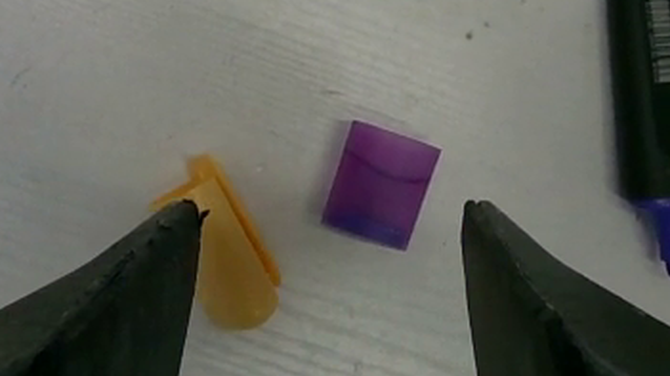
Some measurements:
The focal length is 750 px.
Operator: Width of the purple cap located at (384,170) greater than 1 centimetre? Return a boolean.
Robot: True
